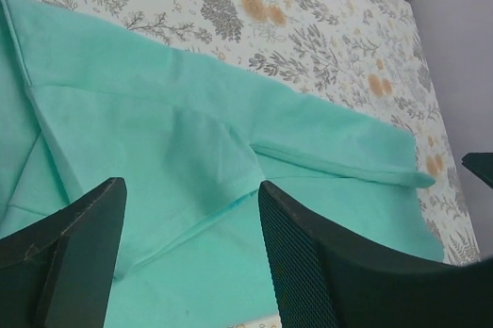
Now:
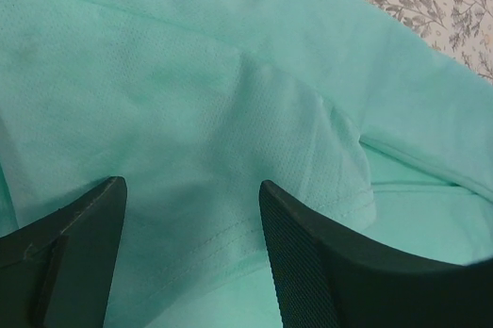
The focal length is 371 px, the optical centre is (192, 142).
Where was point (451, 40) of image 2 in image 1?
[316, 85]
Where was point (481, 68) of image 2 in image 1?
[343, 104]
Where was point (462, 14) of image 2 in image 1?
[321, 70]
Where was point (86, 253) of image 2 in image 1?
on the gripper
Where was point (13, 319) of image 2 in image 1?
on the gripper
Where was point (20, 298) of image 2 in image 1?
on the gripper
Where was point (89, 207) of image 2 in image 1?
on the gripper
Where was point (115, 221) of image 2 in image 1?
on the gripper
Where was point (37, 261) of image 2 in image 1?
on the gripper
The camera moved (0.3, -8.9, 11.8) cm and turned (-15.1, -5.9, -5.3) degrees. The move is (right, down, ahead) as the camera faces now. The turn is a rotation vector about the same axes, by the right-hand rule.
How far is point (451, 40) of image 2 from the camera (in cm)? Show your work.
In image 1: (316, 85)
Lens distortion: small
Without the rotation = (316, 85) rotated by (15.1, 5.9, 5.3) degrees = (382, -11)
Disparity in x = 382 - 451 = -69 px
Pixels from centre = 382 - 192 = 190 px
Depth = (focal length · move right - pixels from centre · move ahead) / disparity = (371 · 0.3 - 190 · 11.8) / (-69) = (111.3 - 2242) / (-69) = -2130.7 / (-69) = 30.9 cm
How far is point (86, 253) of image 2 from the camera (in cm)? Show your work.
In image 1: it moves with the camera, so can't triangulate
Depth ≈ 10.0 cm
